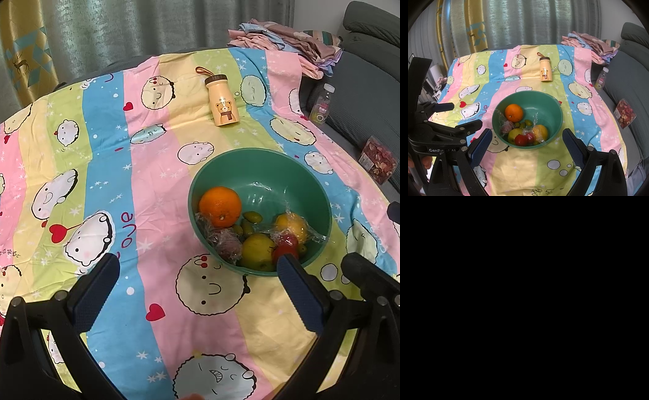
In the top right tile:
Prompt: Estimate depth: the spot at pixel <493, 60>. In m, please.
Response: Its depth is about 0.555 metres.

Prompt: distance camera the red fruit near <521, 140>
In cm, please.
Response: Approximately 21.3 centimetres.

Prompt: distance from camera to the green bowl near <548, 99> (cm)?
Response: The green bowl near <548, 99> sits about 31.6 centimetres away.

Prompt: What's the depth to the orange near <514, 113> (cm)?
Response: 30.3 centimetres or so.

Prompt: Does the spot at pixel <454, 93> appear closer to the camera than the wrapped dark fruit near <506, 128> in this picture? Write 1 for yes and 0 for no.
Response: 0

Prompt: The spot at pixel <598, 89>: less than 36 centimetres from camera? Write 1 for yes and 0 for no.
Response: 0

